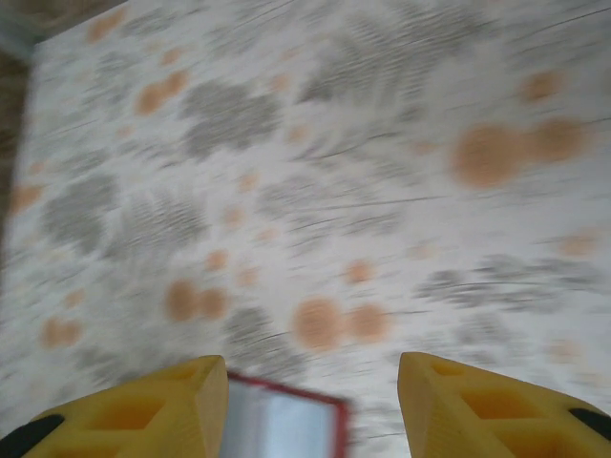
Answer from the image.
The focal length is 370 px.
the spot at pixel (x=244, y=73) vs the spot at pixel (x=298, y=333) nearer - The spot at pixel (x=298, y=333)
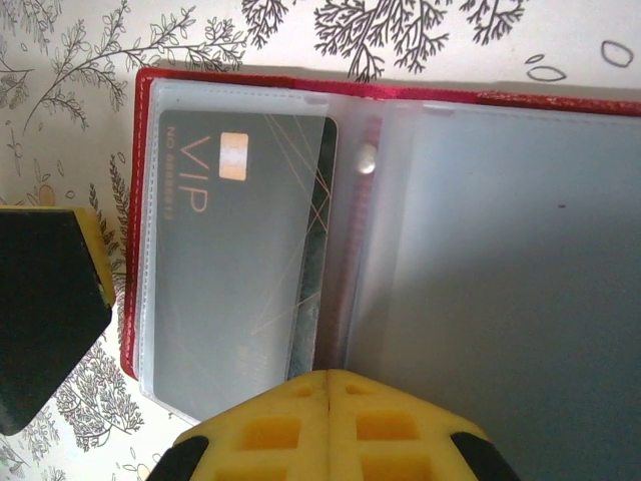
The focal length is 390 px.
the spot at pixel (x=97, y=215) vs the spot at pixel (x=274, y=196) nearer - The spot at pixel (x=274, y=196)
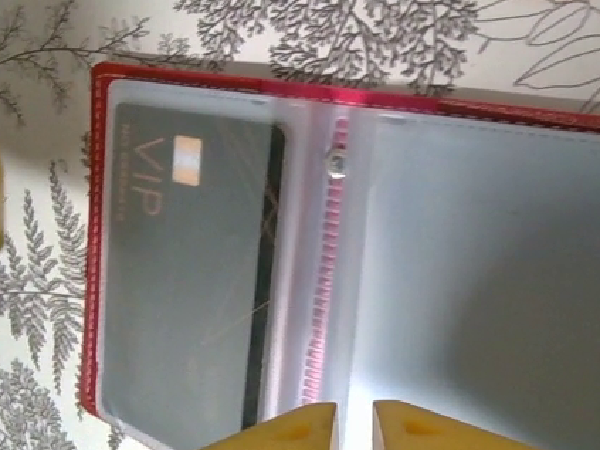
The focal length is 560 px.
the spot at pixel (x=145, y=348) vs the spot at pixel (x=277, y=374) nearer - The spot at pixel (x=277, y=374)
